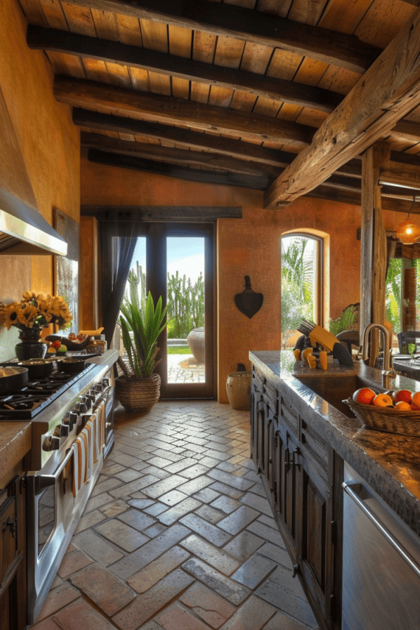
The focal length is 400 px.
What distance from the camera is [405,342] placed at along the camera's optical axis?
6.01 meters

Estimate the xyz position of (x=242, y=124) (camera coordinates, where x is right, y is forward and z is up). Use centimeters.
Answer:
(31, 375, 177)

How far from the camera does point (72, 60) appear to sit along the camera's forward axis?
3.70 m

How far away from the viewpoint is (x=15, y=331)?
3224mm

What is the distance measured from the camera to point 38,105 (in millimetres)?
3565

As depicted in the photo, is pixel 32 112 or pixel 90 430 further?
pixel 32 112

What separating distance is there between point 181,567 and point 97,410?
3.55 ft

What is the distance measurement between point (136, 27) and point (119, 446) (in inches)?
138

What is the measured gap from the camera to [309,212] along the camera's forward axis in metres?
5.82

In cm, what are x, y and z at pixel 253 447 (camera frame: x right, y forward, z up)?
(36, 325, -110)

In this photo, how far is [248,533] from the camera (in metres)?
2.37

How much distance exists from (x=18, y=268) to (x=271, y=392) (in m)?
2.18

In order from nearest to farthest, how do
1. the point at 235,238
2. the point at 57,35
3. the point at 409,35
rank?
the point at 409,35 < the point at 57,35 < the point at 235,238

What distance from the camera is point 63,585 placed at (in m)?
1.98

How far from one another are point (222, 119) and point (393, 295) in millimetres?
4419

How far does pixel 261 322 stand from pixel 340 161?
2.70 m

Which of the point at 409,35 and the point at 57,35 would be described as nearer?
the point at 409,35

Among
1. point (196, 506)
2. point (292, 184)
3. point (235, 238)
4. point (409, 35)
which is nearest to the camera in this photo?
point (409, 35)

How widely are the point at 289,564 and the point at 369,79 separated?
2.86m

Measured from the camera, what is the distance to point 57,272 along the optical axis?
406cm

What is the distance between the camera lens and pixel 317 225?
5.85m

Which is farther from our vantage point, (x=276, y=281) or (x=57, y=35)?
(x=276, y=281)

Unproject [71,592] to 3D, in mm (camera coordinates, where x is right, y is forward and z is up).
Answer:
(-668, 1931, -1346)
